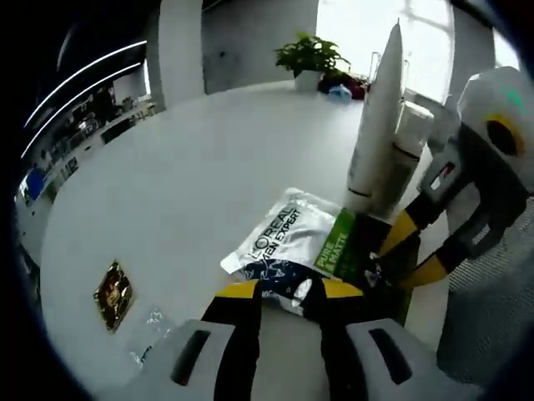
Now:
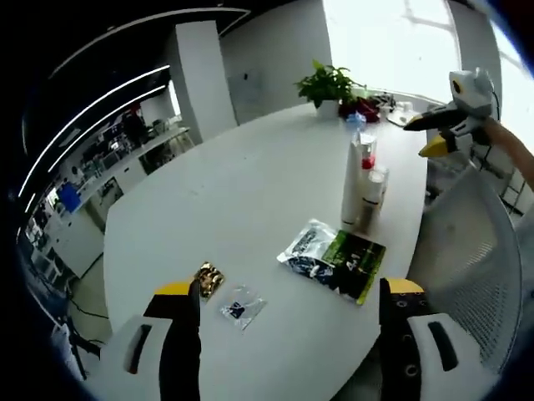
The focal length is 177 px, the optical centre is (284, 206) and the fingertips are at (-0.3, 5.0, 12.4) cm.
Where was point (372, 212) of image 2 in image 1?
[406, 178]
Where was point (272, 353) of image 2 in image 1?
out of view
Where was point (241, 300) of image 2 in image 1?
[153, 344]
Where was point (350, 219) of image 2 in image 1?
[364, 187]
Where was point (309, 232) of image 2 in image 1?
[285, 211]
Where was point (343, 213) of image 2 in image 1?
[352, 178]
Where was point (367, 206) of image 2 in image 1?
[400, 164]
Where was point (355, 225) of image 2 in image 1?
[371, 199]
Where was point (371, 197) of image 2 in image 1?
[410, 147]
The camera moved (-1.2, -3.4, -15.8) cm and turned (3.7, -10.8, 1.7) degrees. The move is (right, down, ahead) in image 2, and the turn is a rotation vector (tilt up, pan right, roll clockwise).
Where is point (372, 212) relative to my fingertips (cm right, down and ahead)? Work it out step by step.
Same point in image 1: (406, 178)
Lens distortion: too large to triangulate
Depth: about 26.6 cm
Right of the camera: about 14.4 cm
Down from the camera: about 1.1 cm
From the fingertips = (right, down, depth) - fingertips = (14.4, 1.1, 26.6) - (-0.3, 5.0, 12.4) = (14.7, -3.9, 14.2) cm
Would the fingertips close on that exact spot? no
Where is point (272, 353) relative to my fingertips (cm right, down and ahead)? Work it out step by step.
Same point in image 1: out of view, so can't triangulate
Depth: about 17.8 cm
Right of the camera: about -1.7 cm
Down from the camera: about 20.1 cm
From the fingertips = (right, down, depth) - fingertips = (-1.7, 20.1, 17.8) - (-0.3, 5.0, 12.4) = (-1.4, 15.1, 5.4) cm
Would the fingertips close on that exact spot? no
